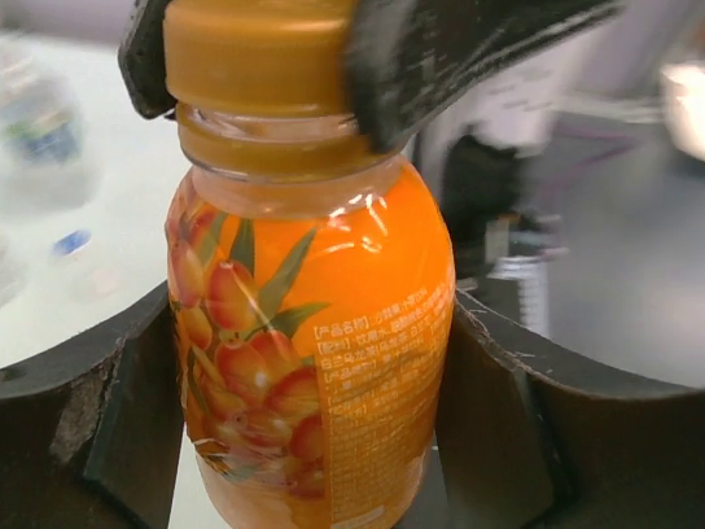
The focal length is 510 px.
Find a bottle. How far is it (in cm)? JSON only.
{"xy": [310, 262], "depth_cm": 8.5}
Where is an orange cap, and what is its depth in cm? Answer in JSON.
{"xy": [253, 48], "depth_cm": 6.9}
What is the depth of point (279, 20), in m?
0.069
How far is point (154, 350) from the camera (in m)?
0.102
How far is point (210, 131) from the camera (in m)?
0.080
